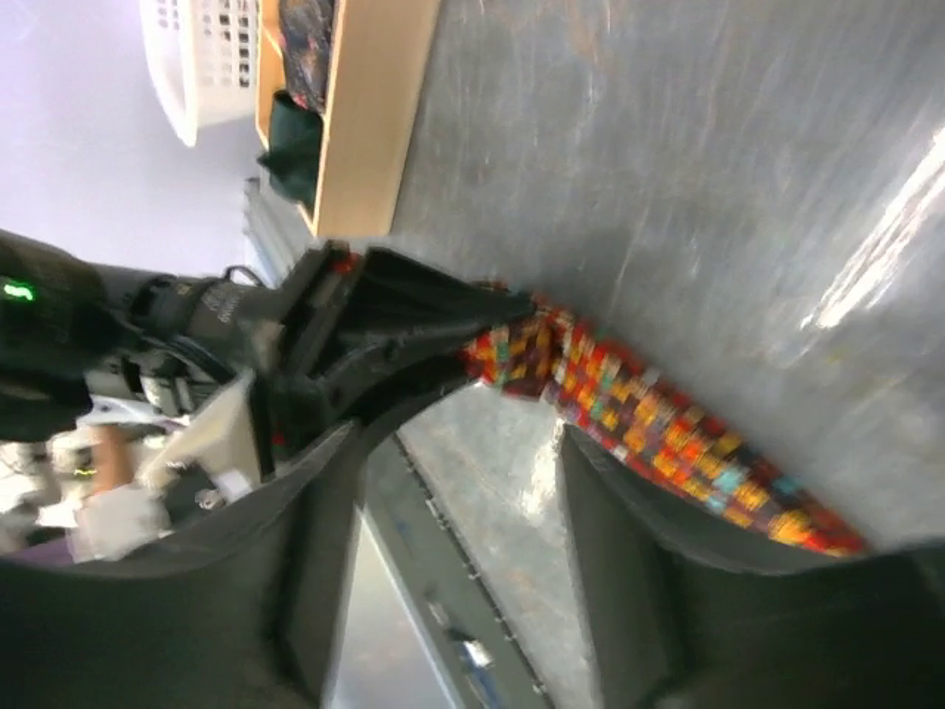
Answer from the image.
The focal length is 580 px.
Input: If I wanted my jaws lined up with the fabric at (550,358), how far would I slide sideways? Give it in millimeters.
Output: For the fingers to line up with the fabric at (550,358), the hand should shift 38 mm to the right.
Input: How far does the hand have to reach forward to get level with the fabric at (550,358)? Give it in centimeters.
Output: Depth-wise, along the approach, the fabric at (550,358) lies in front of the fingers by 8.5 cm.
